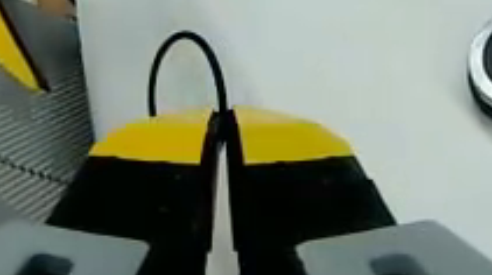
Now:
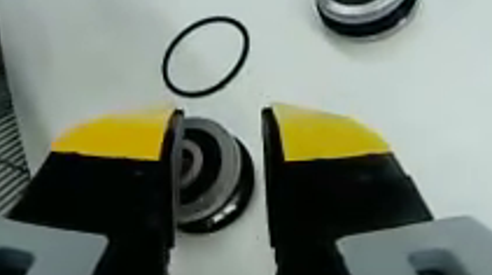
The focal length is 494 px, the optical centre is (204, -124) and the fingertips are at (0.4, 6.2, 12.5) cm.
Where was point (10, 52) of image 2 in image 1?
[91, 71]
